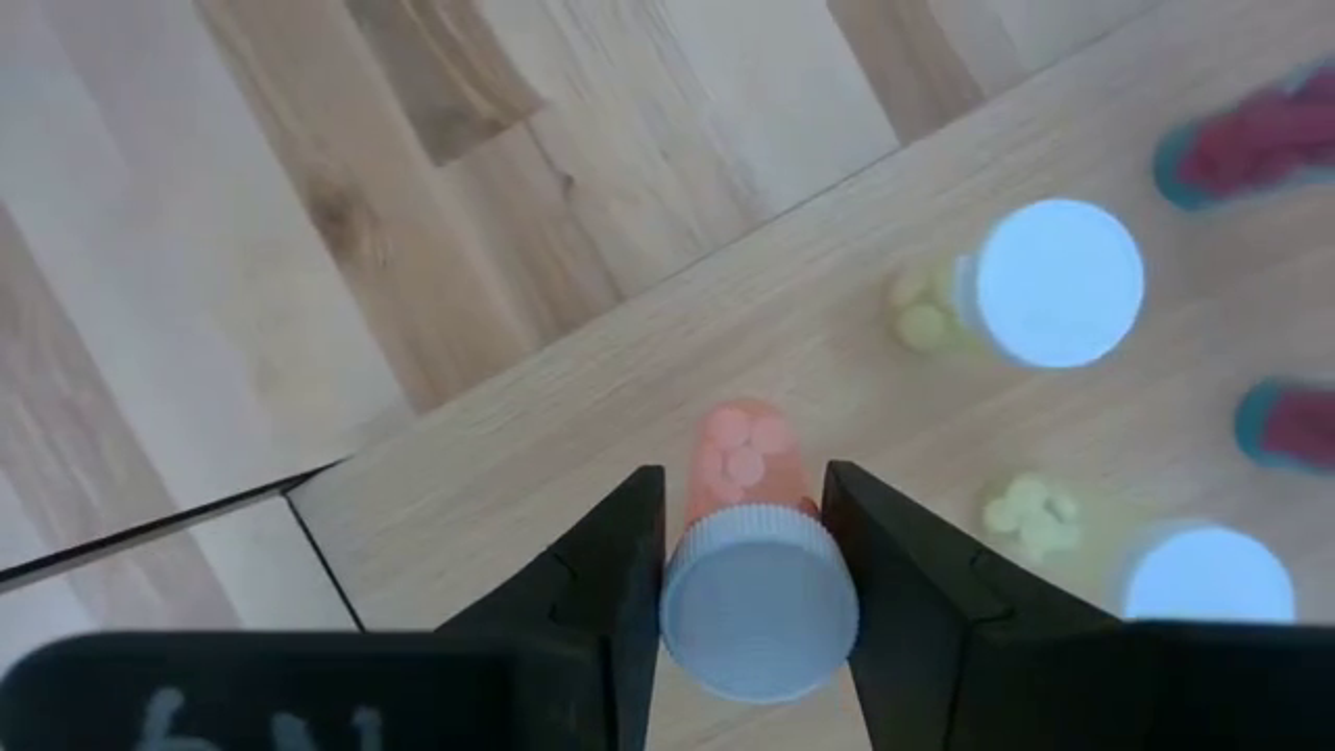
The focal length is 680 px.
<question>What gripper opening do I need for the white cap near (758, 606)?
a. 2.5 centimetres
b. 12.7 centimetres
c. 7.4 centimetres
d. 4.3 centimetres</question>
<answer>a.</answer>
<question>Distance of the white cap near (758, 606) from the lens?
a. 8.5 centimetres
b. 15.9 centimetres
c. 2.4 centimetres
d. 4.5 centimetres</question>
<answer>a.</answer>
